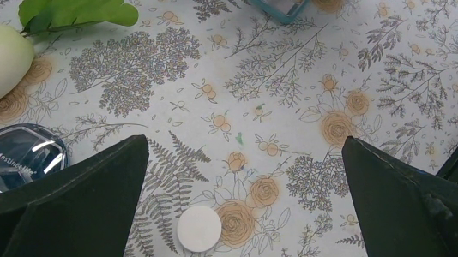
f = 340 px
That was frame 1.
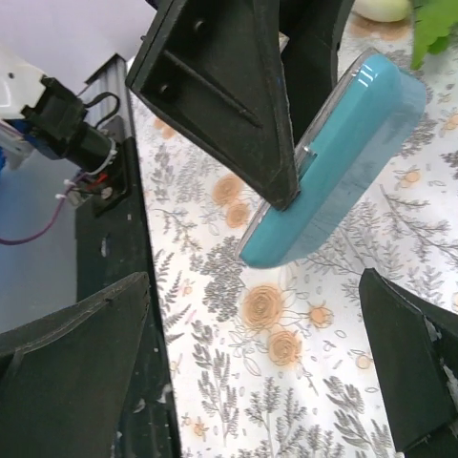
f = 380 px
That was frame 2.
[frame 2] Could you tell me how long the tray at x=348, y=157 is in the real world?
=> 10.4 centimeters
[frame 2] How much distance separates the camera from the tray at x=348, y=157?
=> 15.3 centimeters
